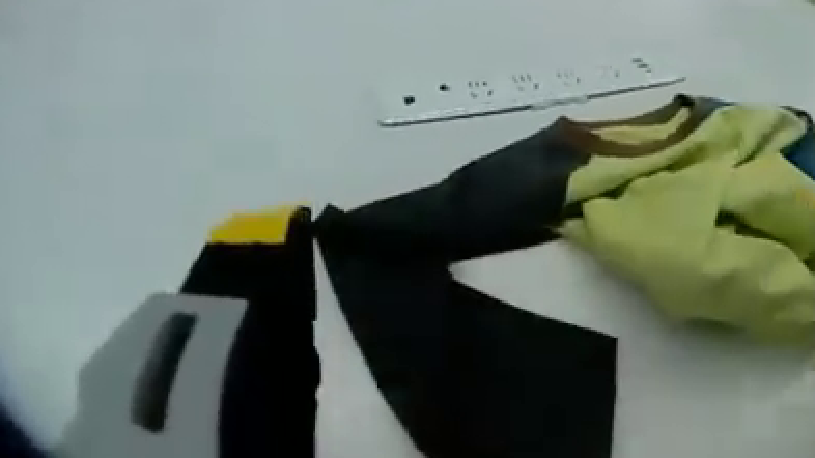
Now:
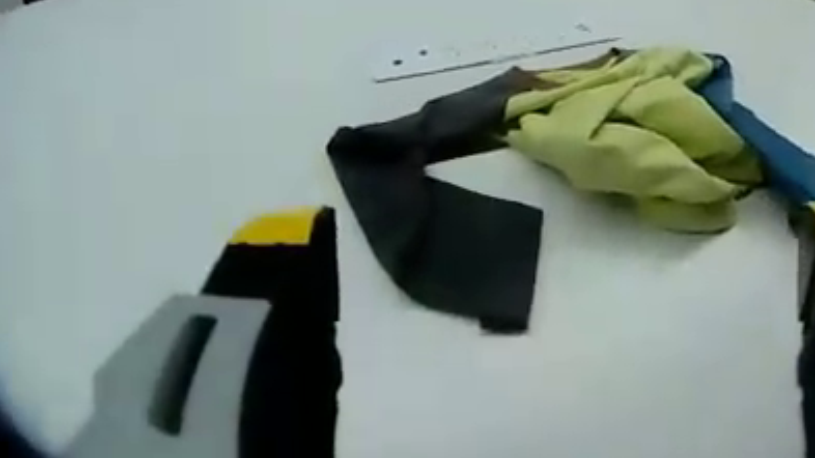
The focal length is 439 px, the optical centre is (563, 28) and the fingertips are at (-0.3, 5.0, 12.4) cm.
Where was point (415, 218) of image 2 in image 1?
[442, 349]
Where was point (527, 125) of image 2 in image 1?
[594, 214]
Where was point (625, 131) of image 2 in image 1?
[743, 243]
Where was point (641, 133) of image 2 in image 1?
[761, 245]
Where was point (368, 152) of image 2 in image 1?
[373, 247]
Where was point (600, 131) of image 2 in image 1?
[714, 245]
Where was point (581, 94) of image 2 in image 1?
[668, 175]
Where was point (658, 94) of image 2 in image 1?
[768, 181]
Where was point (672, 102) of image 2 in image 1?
[790, 195]
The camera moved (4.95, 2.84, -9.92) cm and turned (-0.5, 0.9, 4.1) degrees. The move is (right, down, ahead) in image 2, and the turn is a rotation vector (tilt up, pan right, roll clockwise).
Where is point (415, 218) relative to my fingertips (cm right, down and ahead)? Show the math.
In image 1: (442, 349)
Lens distortion: too large to triangulate
Estimated depth ≈ 25.3 cm
Right of the camera ≈ -9.5 cm
Down from the camera ≈ 12.3 cm
Offset = (right, down, depth) − fingertips = (-9.5, 12.3, 25.3) − (-0.3, 5.0, 12.4) = (-9.2, 7.3, 12.9) cm
Is that point where the fingertips would close? no
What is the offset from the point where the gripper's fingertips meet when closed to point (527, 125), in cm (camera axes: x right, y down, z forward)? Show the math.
In image 1: (594, 214)
Lens distortion: too large to triangulate
Estimated depth ≈ 32.9 cm
Right of the camera = (x − centre x) × depth ÷ focal length = (527 − 563) × 32.9 ÷ 439 = -2.7 cm
Down from the camera = (y − centre y) × depth ÷ focal length = (125 − 28) × 32.9 ÷ 439 = 7.3 cm
Offset = (right, down, depth) − fingertips = (-2.7, 7.3, 32.9) − (-0.3, 5.0, 12.4) = (-2.4, 2.3, 20.5) cm
Is that point where the fingertips would close? no
